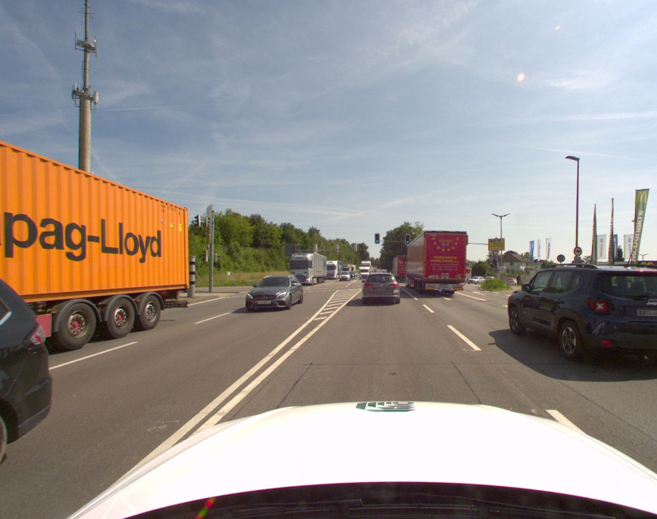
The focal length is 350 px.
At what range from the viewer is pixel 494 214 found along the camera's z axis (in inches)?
1569

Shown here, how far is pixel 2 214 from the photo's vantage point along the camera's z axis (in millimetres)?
7163

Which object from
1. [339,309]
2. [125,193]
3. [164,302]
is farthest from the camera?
[339,309]

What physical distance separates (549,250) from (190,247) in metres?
58.0

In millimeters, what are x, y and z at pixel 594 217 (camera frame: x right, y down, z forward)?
(27459, -4279, 32802)

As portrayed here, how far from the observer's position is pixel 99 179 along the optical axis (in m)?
9.57

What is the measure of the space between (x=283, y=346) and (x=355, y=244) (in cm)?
4910

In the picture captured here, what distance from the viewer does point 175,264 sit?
13.0 metres

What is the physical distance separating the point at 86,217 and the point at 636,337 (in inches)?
433

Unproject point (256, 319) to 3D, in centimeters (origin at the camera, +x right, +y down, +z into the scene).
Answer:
(-235, 204, 1250)

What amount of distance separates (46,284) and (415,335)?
6.59m

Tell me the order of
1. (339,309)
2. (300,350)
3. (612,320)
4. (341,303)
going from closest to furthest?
1. (612,320)
2. (300,350)
3. (339,309)
4. (341,303)

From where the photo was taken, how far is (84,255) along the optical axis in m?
8.96

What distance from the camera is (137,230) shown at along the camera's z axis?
35.9ft

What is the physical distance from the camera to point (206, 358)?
7009 mm

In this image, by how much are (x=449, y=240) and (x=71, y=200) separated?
17270mm

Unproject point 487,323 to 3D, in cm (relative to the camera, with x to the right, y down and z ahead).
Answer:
(462, 183, 958)

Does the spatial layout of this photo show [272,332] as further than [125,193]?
No

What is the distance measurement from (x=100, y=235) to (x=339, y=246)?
158 ft

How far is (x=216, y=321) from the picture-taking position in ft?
41.9

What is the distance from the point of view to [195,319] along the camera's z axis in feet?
44.1

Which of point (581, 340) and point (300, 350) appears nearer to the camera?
point (581, 340)

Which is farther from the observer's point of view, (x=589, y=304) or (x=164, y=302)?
(x=164, y=302)
